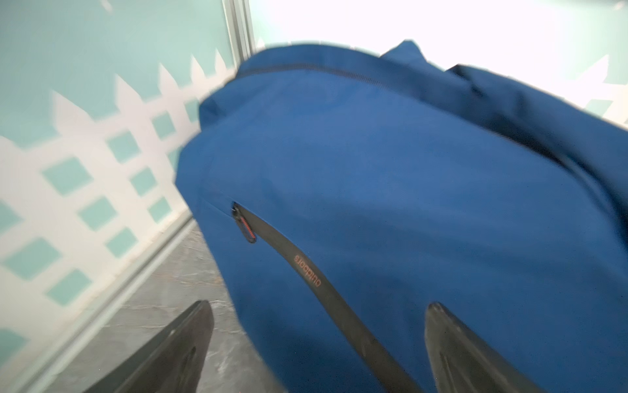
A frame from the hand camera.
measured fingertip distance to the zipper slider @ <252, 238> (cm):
9.5
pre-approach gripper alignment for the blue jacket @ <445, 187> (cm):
right 8.1, then up 2.8
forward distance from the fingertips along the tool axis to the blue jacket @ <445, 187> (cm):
6.2
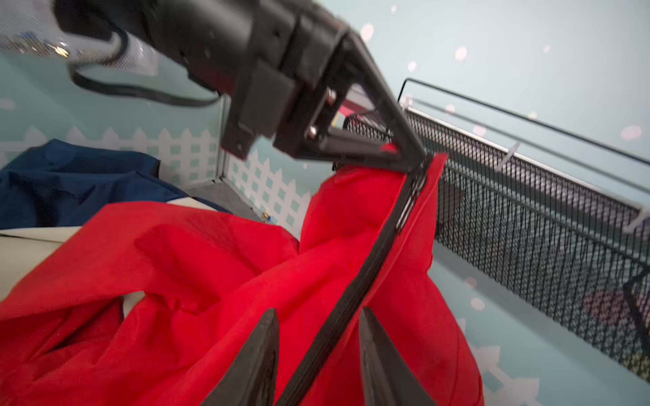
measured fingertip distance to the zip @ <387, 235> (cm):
6.2
